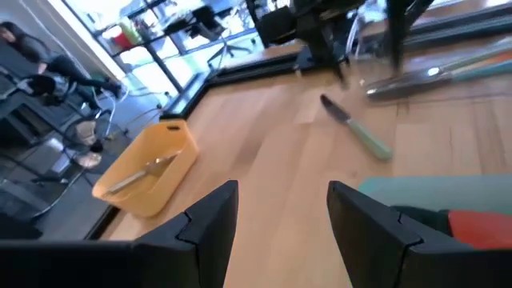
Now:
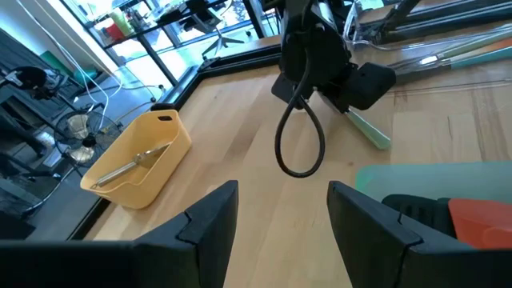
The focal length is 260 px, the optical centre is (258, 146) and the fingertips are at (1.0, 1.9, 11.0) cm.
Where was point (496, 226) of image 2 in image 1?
[494, 237]
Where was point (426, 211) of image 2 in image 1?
[428, 221]
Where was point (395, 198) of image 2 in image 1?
[398, 207]
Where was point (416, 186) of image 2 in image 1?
[418, 198]
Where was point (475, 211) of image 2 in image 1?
[475, 223]
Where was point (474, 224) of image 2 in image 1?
[474, 234]
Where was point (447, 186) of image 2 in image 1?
[448, 198]
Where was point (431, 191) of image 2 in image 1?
[433, 203]
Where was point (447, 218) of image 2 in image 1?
[447, 229]
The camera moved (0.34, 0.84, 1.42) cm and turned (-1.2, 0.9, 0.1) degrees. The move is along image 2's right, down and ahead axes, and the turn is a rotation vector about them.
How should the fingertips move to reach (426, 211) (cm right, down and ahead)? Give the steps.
In image 1: (428, 221)
Lens distortion: small
With the camera's turn undone = (428, 221) rotated by (1.2, -0.9, -0.1) degrees = (421, 214)
Disparity in x = 421 - 426 = -5 px, too small to triangulate
Depth by eye ≈ 26.4 cm
Right of the camera ≈ 17.3 cm
Down from the camera ≈ 6.7 cm
From the fingertips = (right, down, depth) - fingertips = (17.3, 6.7, 26.4) - (1.0, 1.9, 11.0) = (16.3, 4.8, 15.4) cm
Would the fingertips close on that exact spot? no
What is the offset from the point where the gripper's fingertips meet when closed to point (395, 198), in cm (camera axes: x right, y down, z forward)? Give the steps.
In image 1: (398, 207)
Lens distortion: small
With the camera's turn undone = (398, 207) rotated by (1.2, -0.9, -0.1) degrees = (392, 201)
Disparity in x = 392 - 395 = -3 px, too small to triangulate
Depth by eye ≈ 28.5 cm
Right of the camera ≈ 15.2 cm
Down from the camera ≈ 5.7 cm
From the fingertips = (right, down, depth) - fingertips = (15.2, 5.7, 28.5) - (1.0, 1.9, 11.0) = (14.2, 3.8, 17.5) cm
Would the fingertips close on that exact spot? no
